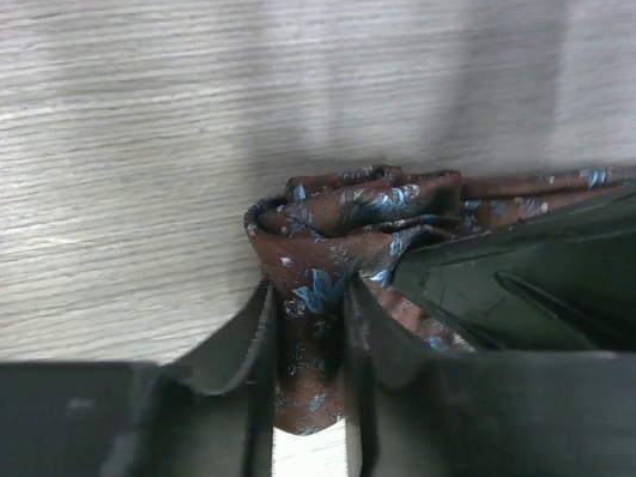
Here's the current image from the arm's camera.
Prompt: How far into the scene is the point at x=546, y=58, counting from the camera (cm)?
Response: 16.2 cm.

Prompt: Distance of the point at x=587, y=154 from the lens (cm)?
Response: 18.1 cm.

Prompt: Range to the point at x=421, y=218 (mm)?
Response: 146 mm.

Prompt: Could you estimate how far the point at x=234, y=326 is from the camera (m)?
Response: 0.100 m.

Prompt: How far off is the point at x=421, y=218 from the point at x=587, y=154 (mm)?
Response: 85 mm.

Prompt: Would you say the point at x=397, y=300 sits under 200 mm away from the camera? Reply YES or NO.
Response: YES.

